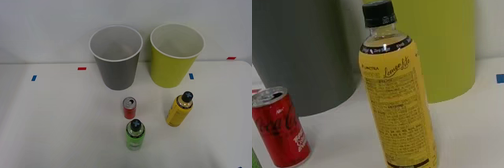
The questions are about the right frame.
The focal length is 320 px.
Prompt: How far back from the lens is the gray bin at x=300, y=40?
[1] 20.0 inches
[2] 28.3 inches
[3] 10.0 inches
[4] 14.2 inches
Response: [1] 20.0 inches

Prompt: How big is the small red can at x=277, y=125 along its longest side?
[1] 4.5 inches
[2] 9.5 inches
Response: [1] 4.5 inches

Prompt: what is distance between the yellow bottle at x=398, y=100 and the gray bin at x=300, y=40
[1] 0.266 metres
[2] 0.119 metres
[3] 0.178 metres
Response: [1] 0.266 metres

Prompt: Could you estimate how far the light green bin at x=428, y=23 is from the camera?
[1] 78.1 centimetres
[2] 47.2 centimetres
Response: [2] 47.2 centimetres

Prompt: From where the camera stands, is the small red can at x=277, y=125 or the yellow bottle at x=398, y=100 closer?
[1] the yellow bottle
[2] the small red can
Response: [1] the yellow bottle

